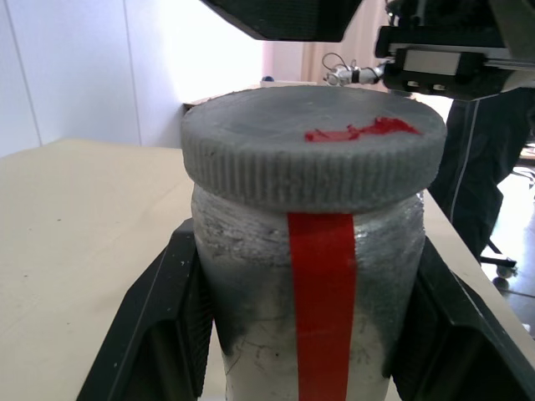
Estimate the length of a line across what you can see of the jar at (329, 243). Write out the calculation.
Physical span: about 4.5 cm
Edge pixels: (196, 243), (423, 243)
Span in the image = 423 - 196 = 227 px
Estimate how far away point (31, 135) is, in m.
0.72
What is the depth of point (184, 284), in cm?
6.4
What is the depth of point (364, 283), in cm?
5.8
